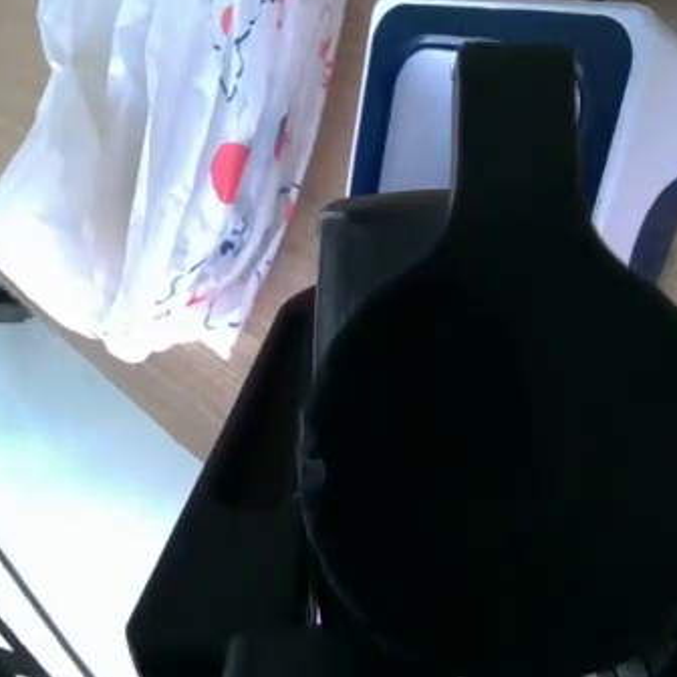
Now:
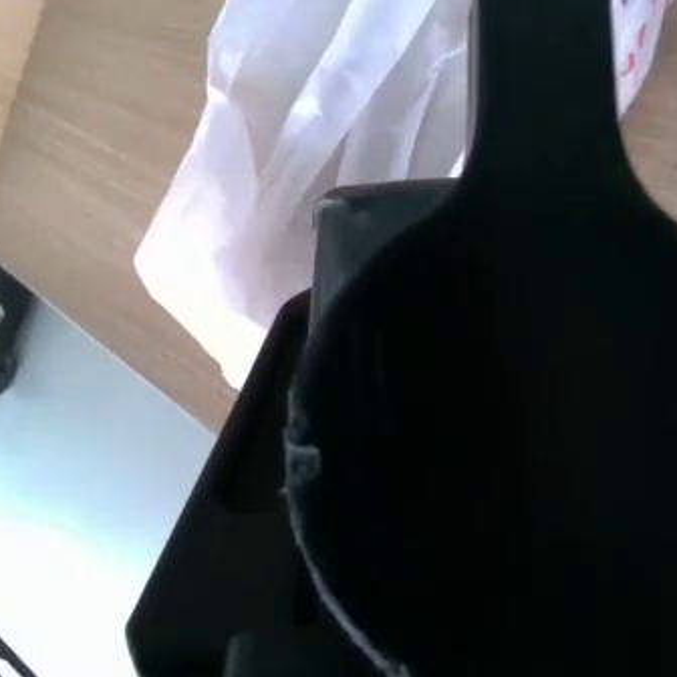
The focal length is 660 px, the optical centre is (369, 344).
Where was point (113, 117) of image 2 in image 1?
[19, 101]
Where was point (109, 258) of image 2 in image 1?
hidden
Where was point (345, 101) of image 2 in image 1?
[149, 56]
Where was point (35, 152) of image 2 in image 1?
out of view
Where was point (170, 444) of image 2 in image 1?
hidden
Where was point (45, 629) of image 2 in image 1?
[128, 582]
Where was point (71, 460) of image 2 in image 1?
[133, 428]
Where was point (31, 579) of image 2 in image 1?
[112, 538]
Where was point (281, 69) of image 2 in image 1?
[99, 33]
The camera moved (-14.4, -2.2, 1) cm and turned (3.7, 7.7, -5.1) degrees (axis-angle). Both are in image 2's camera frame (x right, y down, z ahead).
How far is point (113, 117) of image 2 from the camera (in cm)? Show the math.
Same point in image 1: (19, 101)
Lens distortion: small
Corrected for the turn = (19, 101) rotated by (-3.7, -7.7, 5.1) degrees = (-70, 95)
Shift in x = -70 - 113 = -183 px
Pixels from centre = -70 - 369 = -439 px
Depth = (focal length * move right - pixels from centre * move ahead) / shift = (660 * (-14.4) - (-439) * 1) / (-183) = (-9504 - (-439)) / (-183) = -9065 / (-183) = 49.5 cm
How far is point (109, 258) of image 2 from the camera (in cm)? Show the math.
Same point in image 1: hidden, so can't triangulate
Estimated depth ~ 47.9 cm
